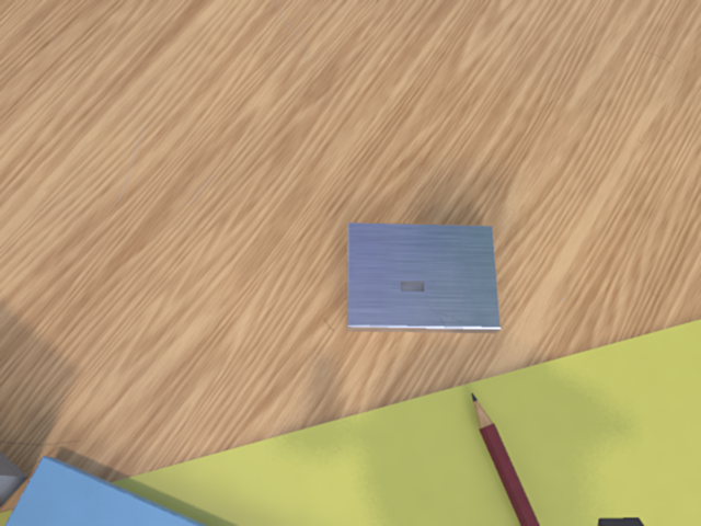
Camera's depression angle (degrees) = 70
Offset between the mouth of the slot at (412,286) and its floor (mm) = 7
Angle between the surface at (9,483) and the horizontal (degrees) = 90
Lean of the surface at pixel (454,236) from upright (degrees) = 90
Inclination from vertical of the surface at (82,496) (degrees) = 90
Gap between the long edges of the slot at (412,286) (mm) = 5
